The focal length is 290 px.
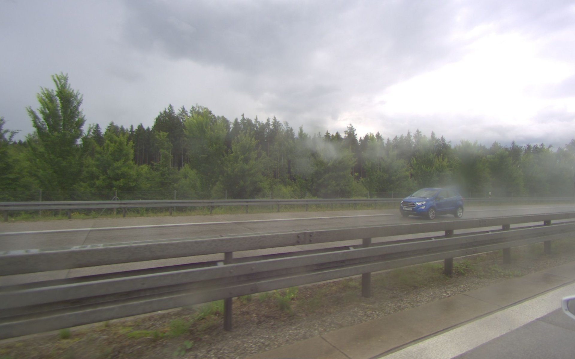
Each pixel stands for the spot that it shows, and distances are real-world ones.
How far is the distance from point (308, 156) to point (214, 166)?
795 cm

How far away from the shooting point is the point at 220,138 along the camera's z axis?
18.0 m

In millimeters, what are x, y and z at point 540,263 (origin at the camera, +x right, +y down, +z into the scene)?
(4861, 1515, 5710)

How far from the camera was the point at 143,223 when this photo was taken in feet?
35.9

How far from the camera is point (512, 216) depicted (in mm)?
6055

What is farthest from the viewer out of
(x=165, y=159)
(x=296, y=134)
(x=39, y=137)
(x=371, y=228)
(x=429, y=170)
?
(x=429, y=170)

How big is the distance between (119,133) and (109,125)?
0.62 meters

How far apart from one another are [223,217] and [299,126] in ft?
36.7

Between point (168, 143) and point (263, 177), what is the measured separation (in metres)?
6.38

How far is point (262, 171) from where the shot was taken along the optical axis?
20744 millimetres

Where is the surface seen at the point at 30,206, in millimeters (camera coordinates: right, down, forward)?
(-10326, 942, 11748)

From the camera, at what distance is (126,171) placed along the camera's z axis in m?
15.8

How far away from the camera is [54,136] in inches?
573

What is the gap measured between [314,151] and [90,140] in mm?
14849

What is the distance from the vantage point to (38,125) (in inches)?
558

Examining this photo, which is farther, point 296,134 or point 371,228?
point 296,134

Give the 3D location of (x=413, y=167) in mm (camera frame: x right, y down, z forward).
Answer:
(12405, -1330, 29612)

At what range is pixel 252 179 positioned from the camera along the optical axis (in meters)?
19.9

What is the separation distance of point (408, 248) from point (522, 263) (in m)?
3.50

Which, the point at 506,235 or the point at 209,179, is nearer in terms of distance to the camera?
the point at 506,235

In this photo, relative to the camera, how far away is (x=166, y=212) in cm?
1453

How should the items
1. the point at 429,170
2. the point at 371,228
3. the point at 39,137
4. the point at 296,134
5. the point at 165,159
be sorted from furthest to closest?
the point at 429,170, the point at 296,134, the point at 165,159, the point at 39,137, the point at 371,228

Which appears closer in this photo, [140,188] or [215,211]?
[215,211]
